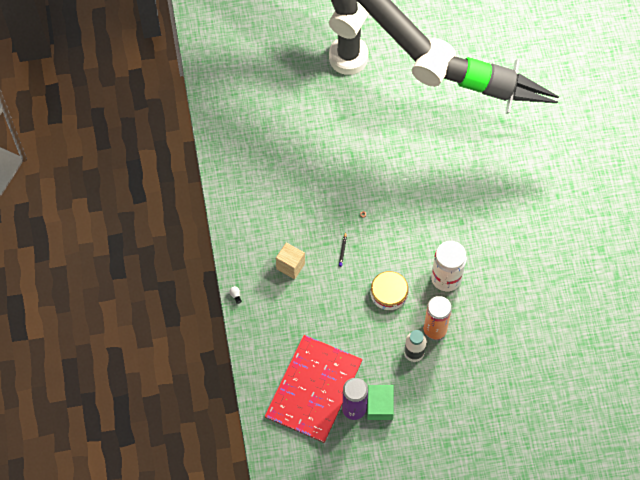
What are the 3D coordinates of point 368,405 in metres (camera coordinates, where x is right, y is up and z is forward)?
(0.105, -0.359, 3.246)

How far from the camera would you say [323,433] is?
10.654 ft

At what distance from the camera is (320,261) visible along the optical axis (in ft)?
11.257

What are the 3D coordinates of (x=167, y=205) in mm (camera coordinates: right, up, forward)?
(-457, 103, 4487)

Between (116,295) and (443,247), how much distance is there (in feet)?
4.533

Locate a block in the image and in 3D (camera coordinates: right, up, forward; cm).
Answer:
(380, 402), at (13.1, -35.3, 324.8)

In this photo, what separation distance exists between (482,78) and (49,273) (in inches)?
65.46

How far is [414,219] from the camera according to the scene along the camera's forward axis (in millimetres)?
3475

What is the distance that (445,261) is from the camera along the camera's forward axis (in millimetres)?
3284

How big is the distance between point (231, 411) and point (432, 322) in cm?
111.8

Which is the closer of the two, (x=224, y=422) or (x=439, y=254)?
(x=439, y=254)

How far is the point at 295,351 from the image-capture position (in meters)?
3.339

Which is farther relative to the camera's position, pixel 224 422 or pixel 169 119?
pixel 169 119

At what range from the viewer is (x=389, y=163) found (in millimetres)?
3537

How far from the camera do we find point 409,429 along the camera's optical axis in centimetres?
326.3

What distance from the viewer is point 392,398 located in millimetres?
3252

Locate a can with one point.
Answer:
(354, 398)

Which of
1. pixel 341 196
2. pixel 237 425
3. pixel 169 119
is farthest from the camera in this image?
pixel 169 119

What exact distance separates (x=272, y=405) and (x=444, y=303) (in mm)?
437
